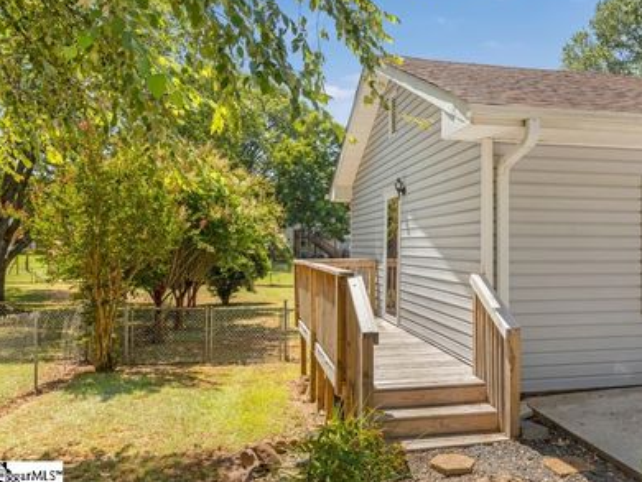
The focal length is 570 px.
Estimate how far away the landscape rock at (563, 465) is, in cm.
417.6
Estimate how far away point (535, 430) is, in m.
4.785
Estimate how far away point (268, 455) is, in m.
4.594
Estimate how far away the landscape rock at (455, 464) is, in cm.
413.9
